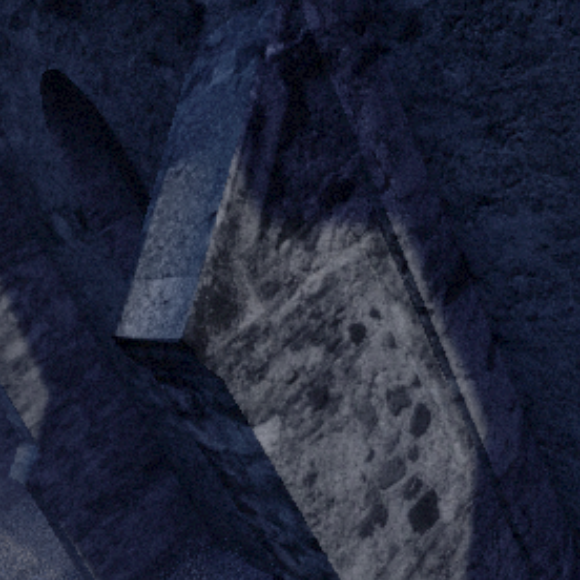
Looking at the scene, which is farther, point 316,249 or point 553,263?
point 553,263

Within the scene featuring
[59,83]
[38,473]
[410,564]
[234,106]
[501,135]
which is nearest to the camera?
[234,106]

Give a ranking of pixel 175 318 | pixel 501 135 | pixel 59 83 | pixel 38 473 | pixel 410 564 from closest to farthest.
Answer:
pixel 175 318, pixel 501 135, pixel 410 564, pixel 59 83, pixel 38 473

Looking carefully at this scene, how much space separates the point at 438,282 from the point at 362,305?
0.48 meters

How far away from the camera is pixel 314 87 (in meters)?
3.27

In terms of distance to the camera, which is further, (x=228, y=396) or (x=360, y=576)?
(x=360, y=576)

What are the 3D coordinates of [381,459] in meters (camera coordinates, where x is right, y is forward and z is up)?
(0.43, 3.49, -0.86)

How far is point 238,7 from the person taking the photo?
3.37 m

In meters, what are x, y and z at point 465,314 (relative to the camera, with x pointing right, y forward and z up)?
(0.88, 3.84, -0.14)

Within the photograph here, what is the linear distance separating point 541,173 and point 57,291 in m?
4.91

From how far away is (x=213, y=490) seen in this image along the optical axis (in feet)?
22.9

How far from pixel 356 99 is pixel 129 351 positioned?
160 centimetres

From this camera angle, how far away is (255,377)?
3.00m

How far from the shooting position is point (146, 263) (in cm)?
323

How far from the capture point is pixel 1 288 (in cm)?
633

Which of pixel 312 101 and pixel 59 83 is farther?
pixel 59 83

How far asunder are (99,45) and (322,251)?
2130 mm

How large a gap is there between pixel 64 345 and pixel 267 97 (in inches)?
178

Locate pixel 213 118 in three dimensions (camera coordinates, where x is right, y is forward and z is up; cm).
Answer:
(-38, 321, 79)

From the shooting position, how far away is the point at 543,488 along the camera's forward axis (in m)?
4.27

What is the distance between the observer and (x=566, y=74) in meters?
3.03

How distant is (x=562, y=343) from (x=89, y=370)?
4741 mm

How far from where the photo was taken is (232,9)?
3.40 meters
